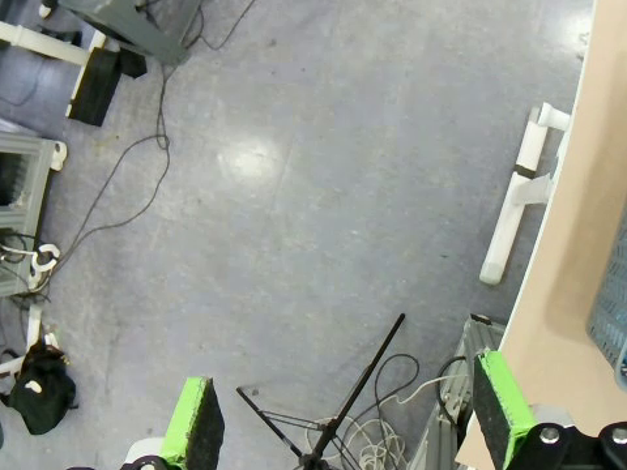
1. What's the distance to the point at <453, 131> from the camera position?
128.0 cm
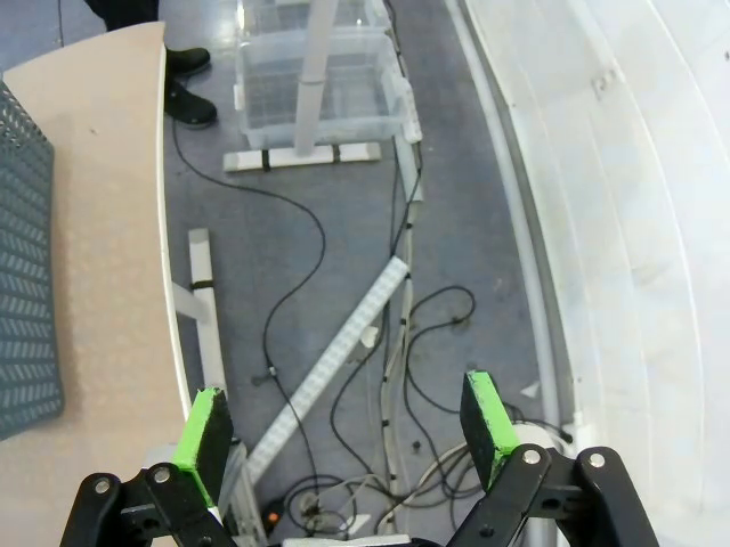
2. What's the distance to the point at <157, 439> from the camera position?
30.2 cm
